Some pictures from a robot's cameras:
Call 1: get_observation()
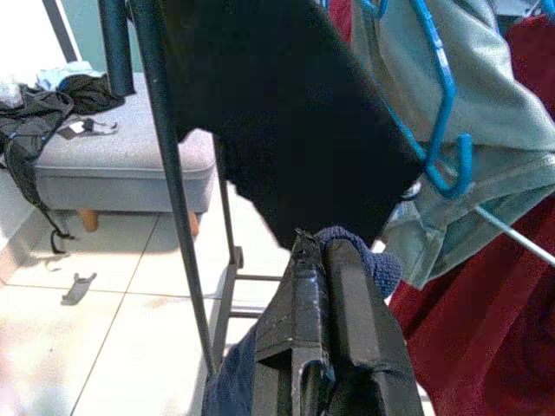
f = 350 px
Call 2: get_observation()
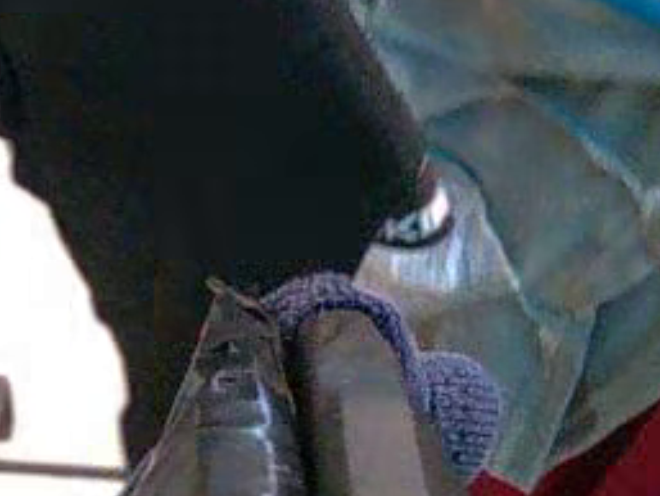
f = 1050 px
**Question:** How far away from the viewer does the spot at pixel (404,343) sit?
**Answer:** approx. 96 mm

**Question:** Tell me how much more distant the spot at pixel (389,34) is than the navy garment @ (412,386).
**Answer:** approx. 276 mm

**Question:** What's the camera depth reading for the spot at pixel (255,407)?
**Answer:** approx. 80 mm

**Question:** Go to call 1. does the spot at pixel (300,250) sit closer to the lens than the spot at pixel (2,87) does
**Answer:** yes

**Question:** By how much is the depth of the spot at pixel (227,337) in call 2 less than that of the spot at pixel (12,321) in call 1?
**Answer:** 785 mm

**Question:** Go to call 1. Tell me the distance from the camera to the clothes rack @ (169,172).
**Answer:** approx. 394 mm

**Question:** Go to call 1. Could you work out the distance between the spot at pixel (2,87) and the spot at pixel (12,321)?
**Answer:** approx. 585 mm

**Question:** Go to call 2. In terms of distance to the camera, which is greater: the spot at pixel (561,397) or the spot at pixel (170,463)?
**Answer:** the spot at pixel (561,397)

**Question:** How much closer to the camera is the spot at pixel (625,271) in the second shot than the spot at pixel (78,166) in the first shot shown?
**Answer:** 528 mm

